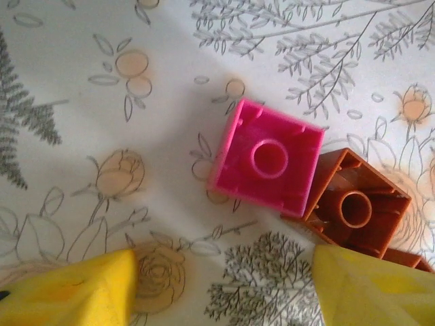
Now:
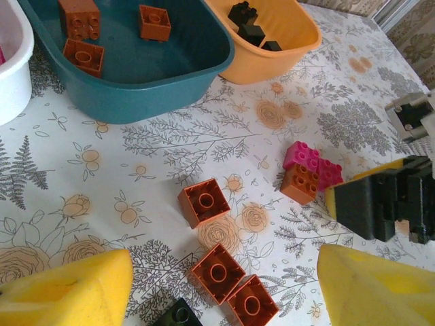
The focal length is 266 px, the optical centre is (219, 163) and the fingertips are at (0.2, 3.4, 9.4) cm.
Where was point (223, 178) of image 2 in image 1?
[395, 97]
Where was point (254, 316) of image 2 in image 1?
out of view
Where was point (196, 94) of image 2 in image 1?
out of view
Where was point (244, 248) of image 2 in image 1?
[433, 239]
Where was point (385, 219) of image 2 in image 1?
out of view
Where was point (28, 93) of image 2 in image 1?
out of view
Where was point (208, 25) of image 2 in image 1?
out of view
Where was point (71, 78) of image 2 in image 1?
out of view
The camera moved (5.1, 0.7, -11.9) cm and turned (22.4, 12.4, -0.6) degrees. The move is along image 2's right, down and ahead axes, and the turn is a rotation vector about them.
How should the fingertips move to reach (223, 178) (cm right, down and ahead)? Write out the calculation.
In image 1: (395, 97)
Lens distortion: small
With the camera's turn undone = (395, 97) rotated by (-22.4, -12.4, 0.6) degrees = (319, 206)
Disparity in x = 319 - 223 = 96 px
Pixels from centre = 319 - 219 = 100 px
Depth = (focal length · move right - pixels from centre · move ahead) / disparity = (266 · 5.1 - 100 · (-11.9)) / 96 = (1356.6 - (-1190)) / 96 = 2546.6 / 96 = 26.5 cm
Right of the camera = (x - centre x) · depth / focal length = (223 - 219) · 26.5 / 266 = 0.4 cm
Down from the camera = (y - centre y) · depth / focal length = (178 - 163) · 26.5 / 266 = 1.5 cm
From the fingertips = (right, down, depth) - fingertips = (0.4, 1.5, 26.5) - (0.2, 3.4, 9.4) = (0.2, -1.9, 17.1) cm
Between the fingers? no
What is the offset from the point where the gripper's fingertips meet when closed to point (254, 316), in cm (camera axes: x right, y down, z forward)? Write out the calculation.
In image 1: out of view, so can't triangulate
Estimated depth ≈ 19.3 cm
Right of the camera = (x - centre x) · depth / focal length = (254 - 219) · 19.3 / 266 = 2.5 cm
Down from the camera = (y - centre y) · depth / focal length = (316 - 163) · 19.3 / 266 = 11.1 cm
From the fingertips = (right, down, depth) - fingertips = (2.5, 11.1, 19.3) - (0.2, 3.4, 9.4) = (2.3, 7.7, 9.9) cm
Between the fingers? no
